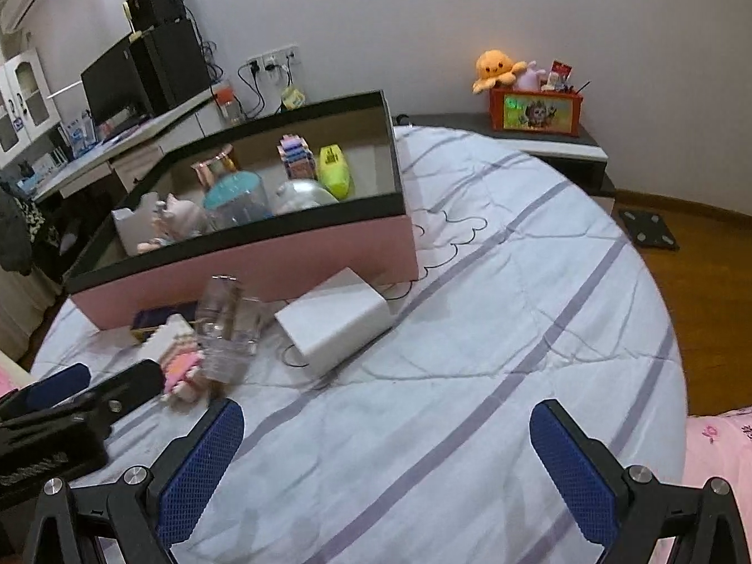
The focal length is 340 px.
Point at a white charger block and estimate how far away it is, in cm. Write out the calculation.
Position in the image: (335, 322)
Opposite edges: (295, 347), (378, 293)
Span in pixels = sqrt((378 - 295)**2 + (347 - 293)**2) = 99 px
Real span ~ 4.9 cm
Depth = focal length * real span / span in pixels = 340 * 4.9 / 99 = 16.8 cm
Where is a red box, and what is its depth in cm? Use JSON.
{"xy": [536, 112], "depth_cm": 96.6}
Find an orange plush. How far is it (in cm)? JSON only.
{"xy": [494, 64], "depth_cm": 90.2}
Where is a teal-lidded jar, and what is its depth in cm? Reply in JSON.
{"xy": [238, 197], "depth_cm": 23.6}
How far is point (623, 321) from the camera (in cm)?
15.7
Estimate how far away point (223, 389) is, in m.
0.174
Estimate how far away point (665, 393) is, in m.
0.126
